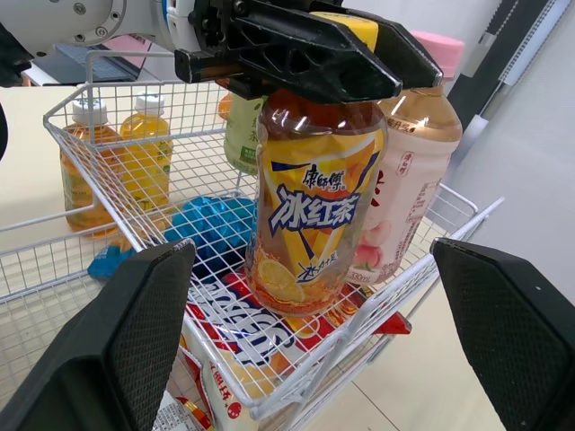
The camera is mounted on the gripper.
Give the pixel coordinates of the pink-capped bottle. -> 408,179
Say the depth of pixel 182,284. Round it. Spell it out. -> Four inches
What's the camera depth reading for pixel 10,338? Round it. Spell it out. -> Twelve inches
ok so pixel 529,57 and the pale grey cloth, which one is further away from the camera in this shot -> No pale grey cloth in view
